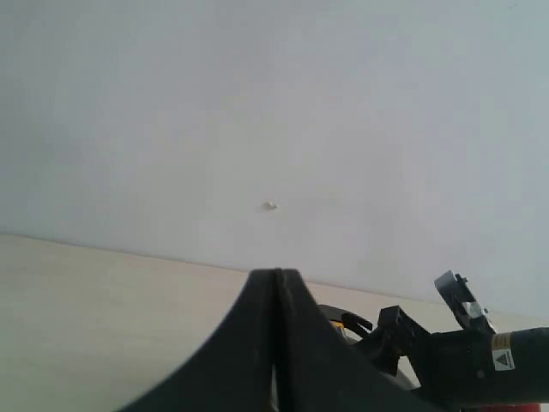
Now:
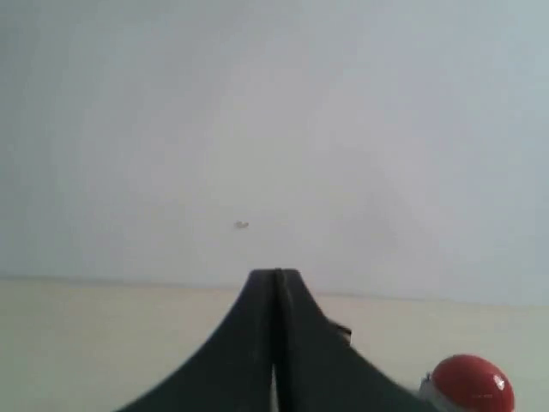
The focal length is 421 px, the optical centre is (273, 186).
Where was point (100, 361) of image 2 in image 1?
[125, 325]
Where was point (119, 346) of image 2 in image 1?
[143, 313]
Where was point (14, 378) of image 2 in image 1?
[40, 334]
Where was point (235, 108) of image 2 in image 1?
[274, 86]
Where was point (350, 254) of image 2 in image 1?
[378, 245]
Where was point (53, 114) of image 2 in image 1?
[94, 79]
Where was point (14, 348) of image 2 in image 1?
[41, 304]
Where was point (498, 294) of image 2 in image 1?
[528, 301]
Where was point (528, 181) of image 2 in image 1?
out of view
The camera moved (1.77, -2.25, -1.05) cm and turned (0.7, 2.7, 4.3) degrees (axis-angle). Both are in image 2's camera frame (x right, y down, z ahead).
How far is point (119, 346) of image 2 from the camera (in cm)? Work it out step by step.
Match in image 1: (143, 313)
Lens distortion: small
With the camera's turn undone = (143, 313) rotated by (-0.7, -2.7, -4.3) degrees = (131, 331)
Shift in y = 331 - 346 = -15 px
Pixels from centre = 331 - 186 = 145 px
Depth = (focal length * move down - pixels from centre * move ahead) / shift = (421 * (-2.25) - 145 * (-1.05)) / (-15) = (-947.25 - (-152.25)) / (-15) = -795 / (-15) = 53.0 cm
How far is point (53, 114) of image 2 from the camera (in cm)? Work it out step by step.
Match in image 1: (94, 79)
Lens distortion: small
With the camera's turn undone = (94, 79) rotated by (-0.7, -2.7, -4.3) degrees = (63, 97)
Shift in y = 97 - 114 = -17 px
Pixels from centre = 97 - 186 = -89 px
Depth = (focal length * move down - pixels from centre * move ahead) / shift = (421 * (-2.25) - (-89) * (-1.05)) / (-17) = (-947.25 - 93.45) / (-17) = -1040.7 / (-17) = 61.2 cm
